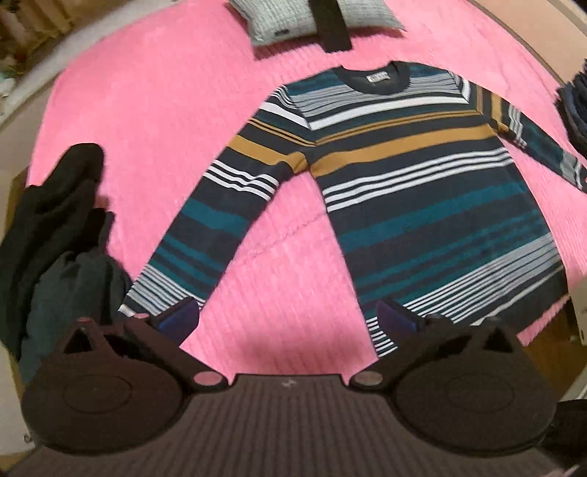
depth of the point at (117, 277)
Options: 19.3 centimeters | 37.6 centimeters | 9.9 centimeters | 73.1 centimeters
37.6 centimeters
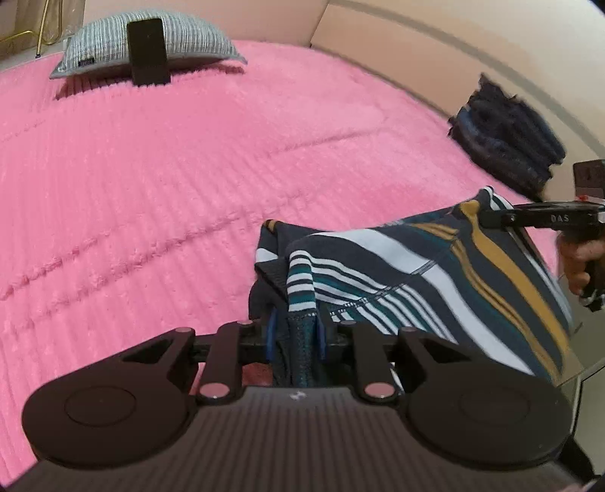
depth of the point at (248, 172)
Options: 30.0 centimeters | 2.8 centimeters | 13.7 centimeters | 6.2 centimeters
30.0 centimeters
